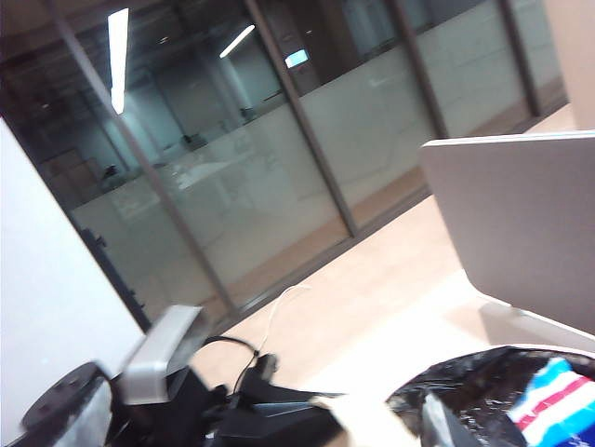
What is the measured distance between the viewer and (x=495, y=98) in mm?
3576

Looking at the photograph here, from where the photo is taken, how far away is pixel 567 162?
50.5 cm

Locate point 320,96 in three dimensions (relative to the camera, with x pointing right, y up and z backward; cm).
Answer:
(12.5, 90.2, -303.7)

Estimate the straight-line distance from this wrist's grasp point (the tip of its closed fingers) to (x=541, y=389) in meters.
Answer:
0.30

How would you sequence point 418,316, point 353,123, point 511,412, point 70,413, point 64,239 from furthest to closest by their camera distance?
point 353,123 → point 64,239 → point 418,316 → point 511,412 → point 70,413

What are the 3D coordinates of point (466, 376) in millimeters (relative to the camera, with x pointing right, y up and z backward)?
(140, -133, -365)

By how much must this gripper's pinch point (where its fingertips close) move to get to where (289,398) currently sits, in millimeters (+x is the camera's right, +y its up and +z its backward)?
(-1, -92, -217)

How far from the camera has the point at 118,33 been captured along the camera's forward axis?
2.54m

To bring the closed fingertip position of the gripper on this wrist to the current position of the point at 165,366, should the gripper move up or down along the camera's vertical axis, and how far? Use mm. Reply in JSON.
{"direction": "down", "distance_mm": 46}

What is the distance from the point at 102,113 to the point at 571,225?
8.486 feet

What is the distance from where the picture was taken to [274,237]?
9.857ft

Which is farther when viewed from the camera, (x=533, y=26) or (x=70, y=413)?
(x=533, y=26)

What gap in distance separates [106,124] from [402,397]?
8.567ft

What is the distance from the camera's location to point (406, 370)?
2.534 feet

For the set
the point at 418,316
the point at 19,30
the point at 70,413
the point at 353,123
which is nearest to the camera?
the point at 70,413

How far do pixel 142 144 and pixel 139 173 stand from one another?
0.587 ft

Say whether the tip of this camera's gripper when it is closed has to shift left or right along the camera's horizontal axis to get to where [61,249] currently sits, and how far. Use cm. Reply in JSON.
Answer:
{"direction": "left", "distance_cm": 66.3}

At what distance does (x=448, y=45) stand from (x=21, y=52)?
9.589 feet

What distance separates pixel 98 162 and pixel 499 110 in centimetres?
313.6

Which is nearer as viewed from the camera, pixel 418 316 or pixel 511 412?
pixel 511 412

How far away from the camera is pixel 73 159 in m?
2.49

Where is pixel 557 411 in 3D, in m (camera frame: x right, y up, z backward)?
(0.175, -0.130, -0.291)

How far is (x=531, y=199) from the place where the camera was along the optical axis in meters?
0.59

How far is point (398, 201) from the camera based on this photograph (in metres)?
3.37

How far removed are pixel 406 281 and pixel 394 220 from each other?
3.091 ft

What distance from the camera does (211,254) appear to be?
283.7 centimetres

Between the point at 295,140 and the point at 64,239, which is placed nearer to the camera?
the point at 64,239
